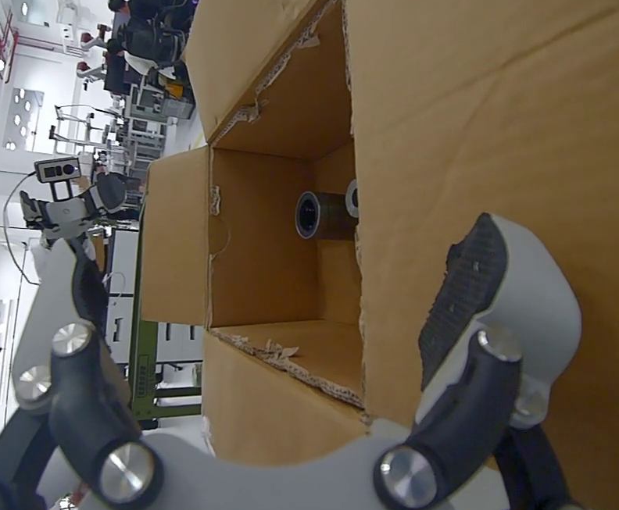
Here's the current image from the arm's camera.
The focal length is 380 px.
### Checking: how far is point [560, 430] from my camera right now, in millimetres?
about 114 mm

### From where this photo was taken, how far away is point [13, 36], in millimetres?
about 5613 mm

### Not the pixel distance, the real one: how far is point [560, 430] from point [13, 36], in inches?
about 336.8 in

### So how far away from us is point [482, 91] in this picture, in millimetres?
about 131 mm

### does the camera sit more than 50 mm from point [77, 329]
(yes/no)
yes

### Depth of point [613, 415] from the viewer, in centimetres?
about 10.5 cm

